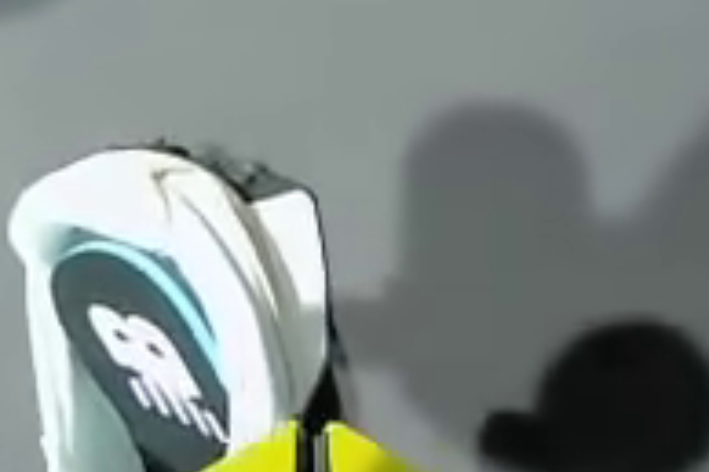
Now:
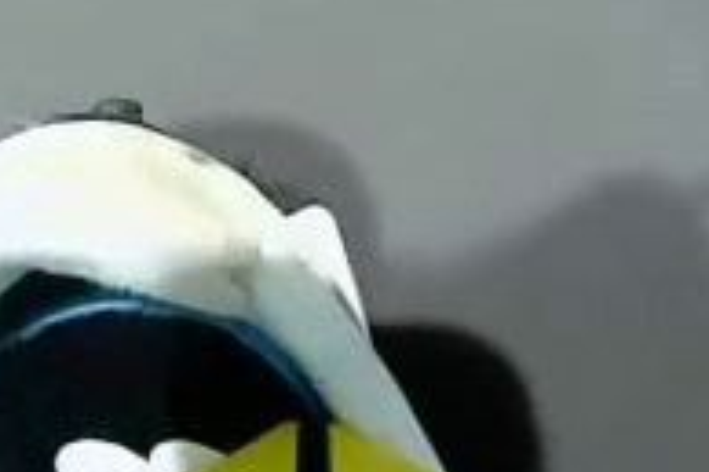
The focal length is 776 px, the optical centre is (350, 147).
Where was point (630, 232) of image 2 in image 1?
[519, 235]
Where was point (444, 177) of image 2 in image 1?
[393, 181]
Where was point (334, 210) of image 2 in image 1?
[321, 195]
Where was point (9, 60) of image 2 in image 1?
[140, 81]
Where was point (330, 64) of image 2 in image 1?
[332, 99]
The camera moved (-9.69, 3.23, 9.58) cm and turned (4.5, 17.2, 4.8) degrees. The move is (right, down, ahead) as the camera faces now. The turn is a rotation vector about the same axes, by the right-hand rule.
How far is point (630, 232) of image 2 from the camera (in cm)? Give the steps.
Same point in image 1: (519, 235)
Lens distortion: too large to triangulate
Estimated depth ~ 20.2 cm
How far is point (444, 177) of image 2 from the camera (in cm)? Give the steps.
Same point in image 1: (393, 181)
Lens distortion: small
With the camera's turn undone = (393, 181) rotated by (-4.5, -17.2, -4.8) degrees = (161, 251)
Parallax in x = 161 - 444 = -283 px
Pixels from centre = 161 - 350 = -189 px
Depth = (focal length * move right - pixels from centre * move ahead) / parallax = (776 * (-9.69) - (-189) * 9.58) / (-283) = (-7519.44 - (-1810.62)) / (-283) = -5708.82 / (-283) = 20.2 cm
